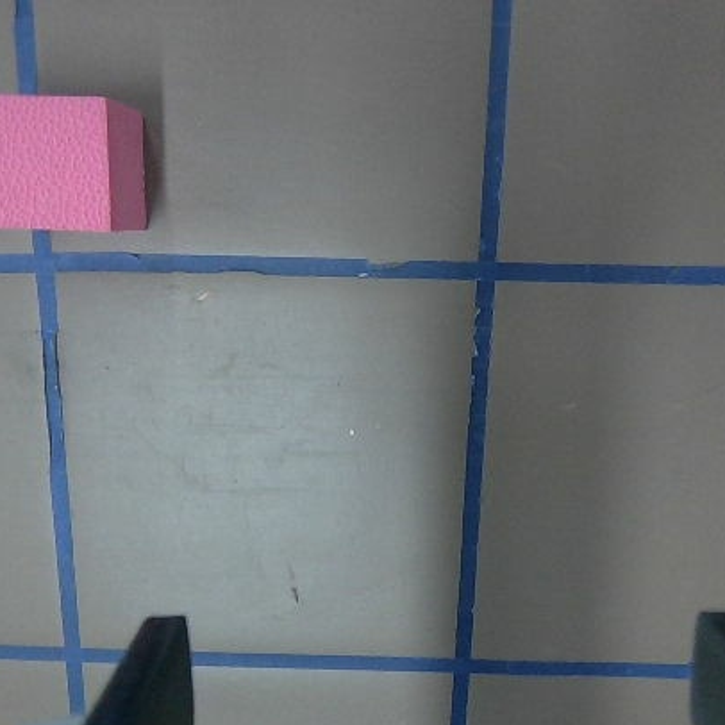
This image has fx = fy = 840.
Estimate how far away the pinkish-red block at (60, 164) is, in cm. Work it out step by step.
True size ~ 5.8 cm
Edge pixels: (60, 97), (60, 229)
Size in pixels = 229 - 97 = 132 px
Distance from the camera = focal length * true size / size in pixels = 840 * 5.8 / 132 = 36.9 cm
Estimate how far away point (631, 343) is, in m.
0.459
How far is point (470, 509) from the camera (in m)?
0.486
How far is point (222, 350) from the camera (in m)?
0.464
